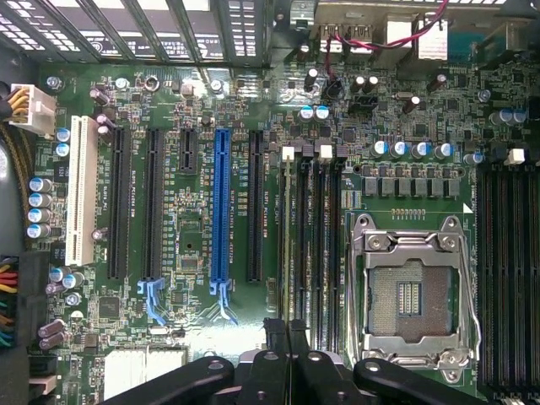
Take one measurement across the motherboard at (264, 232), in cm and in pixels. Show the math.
Physical size ≈ 26.9 cm
Endpoints: (40, 234), (478, 232)
Size in the image = √((478 − 40)² + (234 − 232)²) = 438 px
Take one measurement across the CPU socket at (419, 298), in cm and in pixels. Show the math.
Physical size ≈ 7.9 cm
Endpoints: (347, 296), (472, 300)
Size in the image = √((472 − 347)² + (300 − 296)²) = 125 px
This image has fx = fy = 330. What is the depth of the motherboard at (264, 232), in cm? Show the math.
Distance from the camera = focal length × physical size ÷ size in the image = 330 × 26.9 ÷ 438 = 20.3 cm
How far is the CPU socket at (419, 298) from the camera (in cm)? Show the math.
Distance from the camera = focal length × physical size ÷ size in the image = 330 × 7.9 ÷ 125 = 20.9 cm
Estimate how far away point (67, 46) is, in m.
0.19
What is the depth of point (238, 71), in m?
0.21
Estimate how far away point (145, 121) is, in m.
0.20
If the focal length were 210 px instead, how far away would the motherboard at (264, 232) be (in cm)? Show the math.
Distance from the camera = focal length × physical size ÷ size in the image = 210 × 26.9 ÷ 438 = 12.9 cm
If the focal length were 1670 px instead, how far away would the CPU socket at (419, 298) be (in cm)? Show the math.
Distance from the camera = focal length × physical size ÷ size in the image = 1670 × 7.9 ÷ 125 = 105.5 cm
